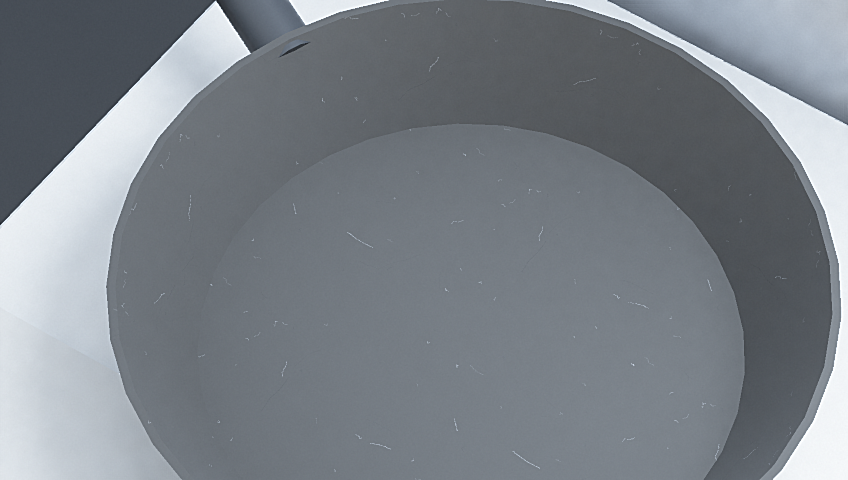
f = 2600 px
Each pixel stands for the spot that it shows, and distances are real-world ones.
direct distance point [470, 358]–point [678, 187]: 101 mm
3D dist point [549, 390] to point [381, 130]: 122 mm
line length point [222, 457] to point [699, 459]: 157 mm
depth of point [699, 459]: 857 mm
camera-to-point [549, 390] distance: 872 mm
estimated depth of point [355, 232]: 908 mm
point [678, 187] depth (from camera): 914 mm
